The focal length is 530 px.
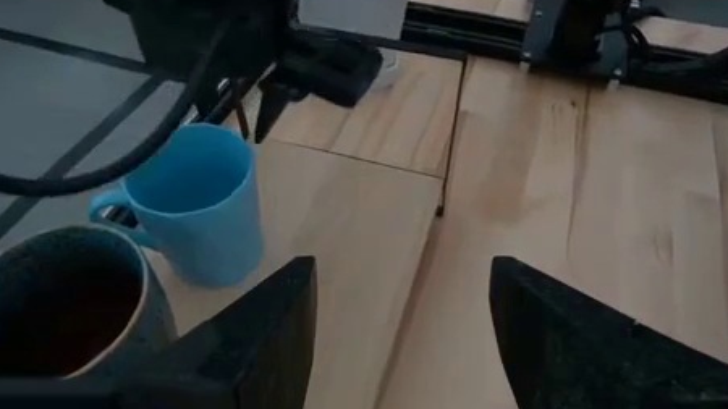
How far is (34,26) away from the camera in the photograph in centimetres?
244.6

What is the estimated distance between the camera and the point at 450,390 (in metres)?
0.397

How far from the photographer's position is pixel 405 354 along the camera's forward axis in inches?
16.36

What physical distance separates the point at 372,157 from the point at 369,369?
261 mm

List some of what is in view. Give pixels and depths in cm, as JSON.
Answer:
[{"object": "brown mug", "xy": [55, 301], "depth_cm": 30.9}]

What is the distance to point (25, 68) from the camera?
2.218 meters

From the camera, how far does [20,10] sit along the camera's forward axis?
253.4 centimetres

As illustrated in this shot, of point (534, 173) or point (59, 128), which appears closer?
point (534, 173)

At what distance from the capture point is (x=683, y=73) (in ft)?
2.049

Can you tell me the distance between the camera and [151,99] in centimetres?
209.0

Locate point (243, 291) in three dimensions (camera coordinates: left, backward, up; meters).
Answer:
(0.092, -0.400, -0.066)

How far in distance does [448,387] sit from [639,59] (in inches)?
19.52

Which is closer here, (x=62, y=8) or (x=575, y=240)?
(x=575, y=240)

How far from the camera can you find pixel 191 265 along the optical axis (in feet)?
1.218

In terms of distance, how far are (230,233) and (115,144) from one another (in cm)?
179.1

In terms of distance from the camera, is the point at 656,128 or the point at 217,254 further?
the point at 656,128

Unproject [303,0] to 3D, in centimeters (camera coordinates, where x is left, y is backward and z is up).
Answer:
(6.5, -55.2, 21.7)

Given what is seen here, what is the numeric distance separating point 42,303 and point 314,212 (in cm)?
21.3
